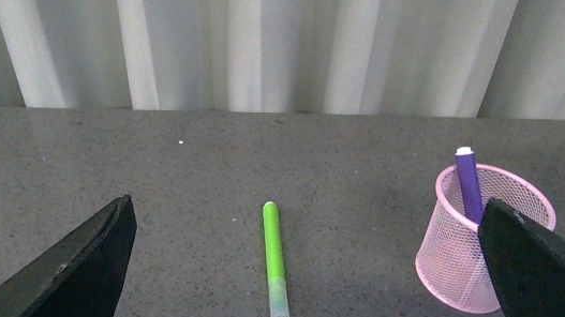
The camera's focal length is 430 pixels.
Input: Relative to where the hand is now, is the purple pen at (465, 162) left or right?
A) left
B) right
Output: B
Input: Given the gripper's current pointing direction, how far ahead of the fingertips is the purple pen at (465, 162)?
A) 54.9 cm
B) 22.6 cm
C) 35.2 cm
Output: B
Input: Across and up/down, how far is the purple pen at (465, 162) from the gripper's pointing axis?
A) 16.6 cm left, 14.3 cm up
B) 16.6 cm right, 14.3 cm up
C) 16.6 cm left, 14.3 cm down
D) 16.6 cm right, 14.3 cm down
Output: D
